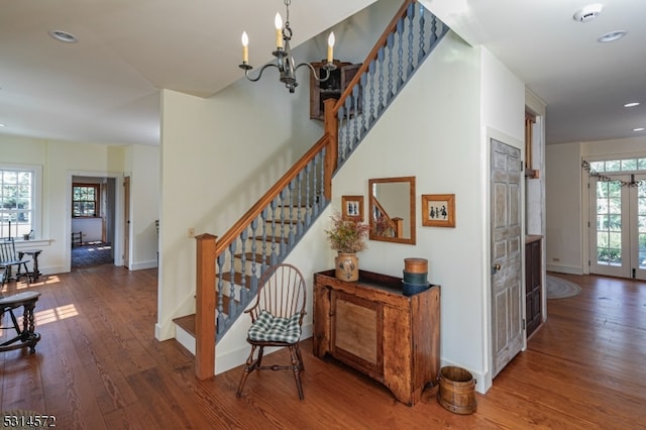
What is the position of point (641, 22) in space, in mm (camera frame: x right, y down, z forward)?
(2100, -1268, 2084)

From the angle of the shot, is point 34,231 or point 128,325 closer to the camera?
point 128,325

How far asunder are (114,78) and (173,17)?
5.13 ft

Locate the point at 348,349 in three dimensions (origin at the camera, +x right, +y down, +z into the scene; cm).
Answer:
(22, 115, 270)

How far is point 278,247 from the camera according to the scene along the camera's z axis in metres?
3.49

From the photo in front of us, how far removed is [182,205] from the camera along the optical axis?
3.60m

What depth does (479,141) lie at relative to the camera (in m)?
2.42

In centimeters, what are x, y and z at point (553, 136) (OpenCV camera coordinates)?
(434, -147, 594)

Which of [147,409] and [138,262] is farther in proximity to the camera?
[138,262]

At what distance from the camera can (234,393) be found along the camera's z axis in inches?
94.7

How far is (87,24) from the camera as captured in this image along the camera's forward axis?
7.35 feet

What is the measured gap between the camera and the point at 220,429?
201 centimetres

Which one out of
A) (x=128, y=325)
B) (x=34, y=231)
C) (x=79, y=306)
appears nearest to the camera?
(x=128, y=325)

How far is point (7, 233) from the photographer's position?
245 inches

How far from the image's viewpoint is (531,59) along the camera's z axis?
8.63 ft

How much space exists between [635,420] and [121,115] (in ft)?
20.5

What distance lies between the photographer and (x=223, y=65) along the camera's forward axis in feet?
9.32

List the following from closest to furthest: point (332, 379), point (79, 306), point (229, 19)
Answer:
point (229, 19) < point (332, 379) < point (79, 306)

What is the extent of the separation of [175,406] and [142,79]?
3.01m

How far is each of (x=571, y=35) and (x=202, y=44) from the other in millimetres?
2719

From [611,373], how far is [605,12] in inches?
109

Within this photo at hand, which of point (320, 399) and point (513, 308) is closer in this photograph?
point (320, 399)

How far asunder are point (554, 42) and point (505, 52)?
319 mm
